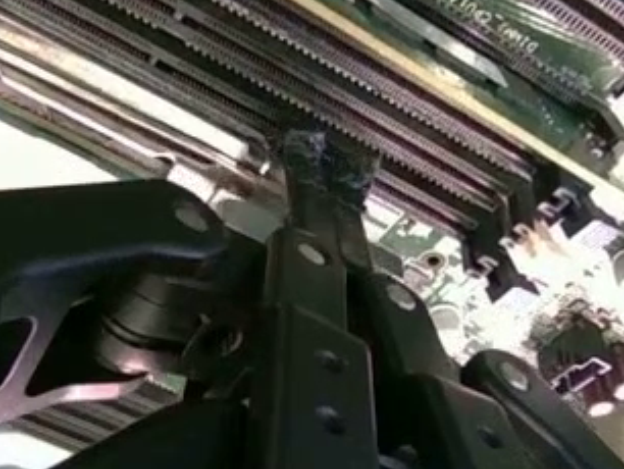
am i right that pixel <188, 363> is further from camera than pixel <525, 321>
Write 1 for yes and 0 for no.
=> 0
